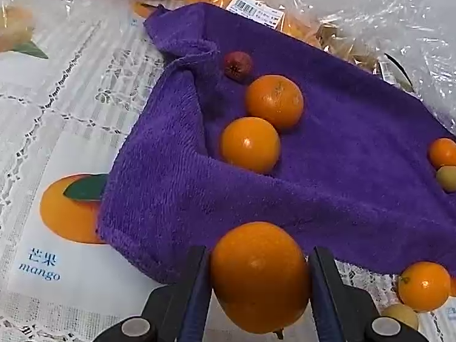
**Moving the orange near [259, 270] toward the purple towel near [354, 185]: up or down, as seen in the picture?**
up

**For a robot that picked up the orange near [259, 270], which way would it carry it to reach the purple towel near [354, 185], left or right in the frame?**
right

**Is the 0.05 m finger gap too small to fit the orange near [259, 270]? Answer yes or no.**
no

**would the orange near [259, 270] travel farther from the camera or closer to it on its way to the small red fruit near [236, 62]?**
farther

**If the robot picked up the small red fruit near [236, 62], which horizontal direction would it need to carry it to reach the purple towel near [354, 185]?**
right

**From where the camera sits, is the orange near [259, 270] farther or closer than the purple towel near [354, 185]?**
closer

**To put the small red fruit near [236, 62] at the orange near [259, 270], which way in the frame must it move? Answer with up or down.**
down

